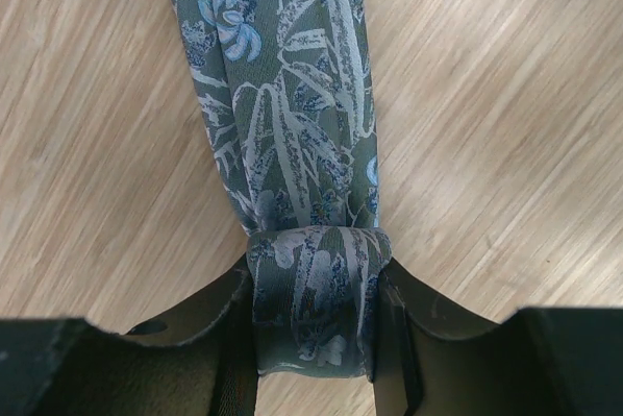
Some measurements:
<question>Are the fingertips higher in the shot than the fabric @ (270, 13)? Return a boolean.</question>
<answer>False</answer>
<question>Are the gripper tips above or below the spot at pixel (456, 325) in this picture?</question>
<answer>Above</answer>
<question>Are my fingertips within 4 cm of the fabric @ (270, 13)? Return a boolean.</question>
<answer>False</answer>
